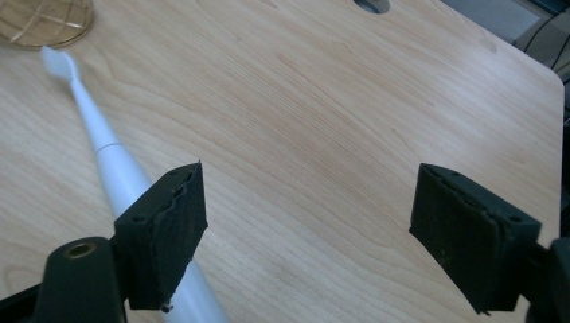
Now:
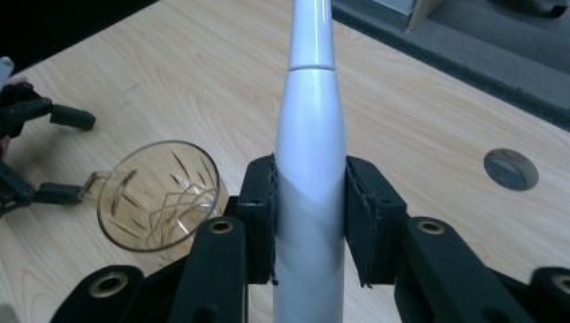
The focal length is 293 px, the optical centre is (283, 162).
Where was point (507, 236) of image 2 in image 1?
[365, 41]
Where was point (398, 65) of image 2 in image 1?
out of view
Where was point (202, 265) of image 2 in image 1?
on the gripper
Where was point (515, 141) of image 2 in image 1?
out of view
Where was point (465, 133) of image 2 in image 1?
out of view
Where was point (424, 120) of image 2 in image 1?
out of view
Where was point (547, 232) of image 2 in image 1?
[394, 41]
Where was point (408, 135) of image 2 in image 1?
out of view
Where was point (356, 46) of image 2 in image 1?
out of view
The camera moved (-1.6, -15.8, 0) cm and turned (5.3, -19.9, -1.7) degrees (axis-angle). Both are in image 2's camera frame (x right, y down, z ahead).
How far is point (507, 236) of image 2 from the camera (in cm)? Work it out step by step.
Same point in image 1: (365, 41)
Lens distortion: small
Corrected for the turn = (365, 41) rotated by (-5.3, 19.9, 1.7) degrees = (490, 58)
Parallax in y = 58 − 236 = -178 px
Pixels from centre = 58 − 162 = -104 px
Depth = (focal length × move down − pixels from centre × move ahead) / parallax = (293 × (-15.8) − (-104) × 0) / (-178) = (-4629.4 − 0) / (-178) = -4629.4 / (-178) = 26.0 cm
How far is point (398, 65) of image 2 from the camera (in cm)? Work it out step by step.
Same point in image 1: out of view, so can't triangulate
Depth ≈ 36.9 cm
